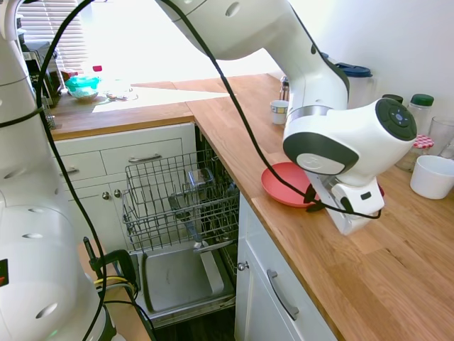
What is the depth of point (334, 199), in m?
0.54
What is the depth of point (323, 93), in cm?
41.8
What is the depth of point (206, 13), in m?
0.25
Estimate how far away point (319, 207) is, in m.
0.60
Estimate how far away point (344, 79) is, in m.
0.45
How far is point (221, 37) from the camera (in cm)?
27.1
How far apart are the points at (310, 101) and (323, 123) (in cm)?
4.8
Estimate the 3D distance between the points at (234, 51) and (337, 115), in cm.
18.5
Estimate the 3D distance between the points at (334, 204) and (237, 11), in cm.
41.0
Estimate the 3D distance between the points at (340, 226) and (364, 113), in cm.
25.2
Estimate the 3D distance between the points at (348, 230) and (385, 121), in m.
0.23
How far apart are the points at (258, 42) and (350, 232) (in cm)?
39.3
